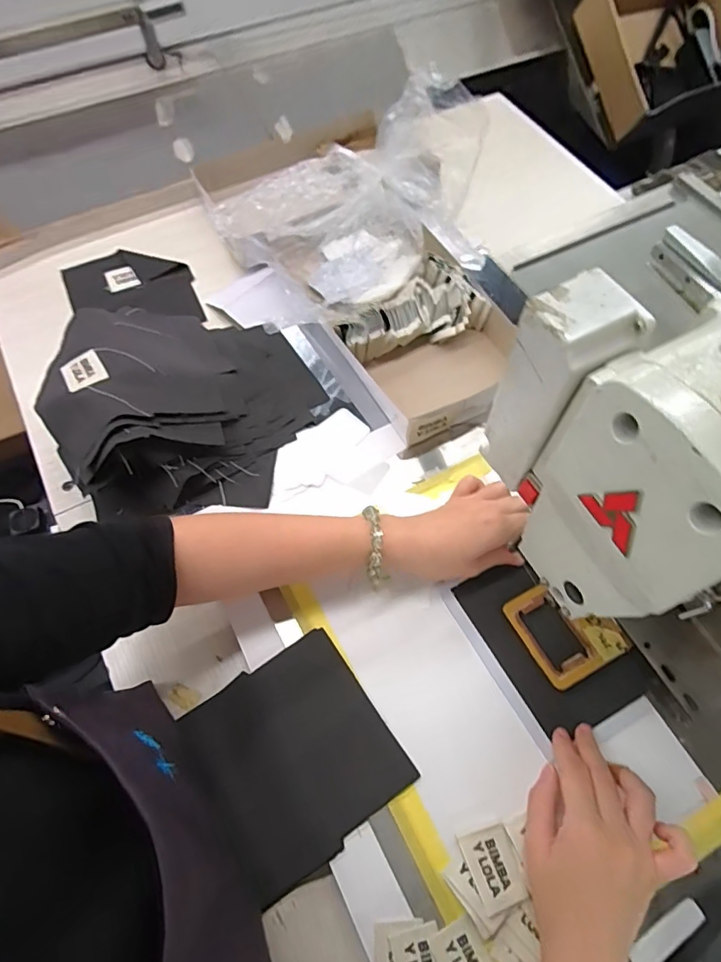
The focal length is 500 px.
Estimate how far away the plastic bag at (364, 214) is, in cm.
55.3
